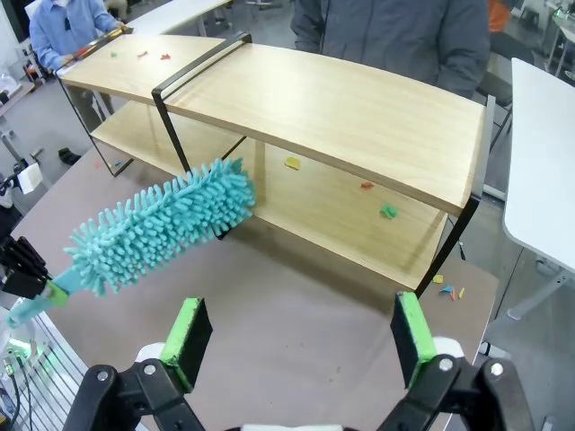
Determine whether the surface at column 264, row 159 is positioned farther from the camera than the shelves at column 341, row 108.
yes
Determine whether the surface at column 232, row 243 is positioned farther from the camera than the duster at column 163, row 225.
yes
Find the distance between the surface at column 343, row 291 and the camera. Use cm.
approximately 59.1 centimetres
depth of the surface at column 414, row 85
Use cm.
approximately 39.7 centimetres
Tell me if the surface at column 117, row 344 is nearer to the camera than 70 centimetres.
yes
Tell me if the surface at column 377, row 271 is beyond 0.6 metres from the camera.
no
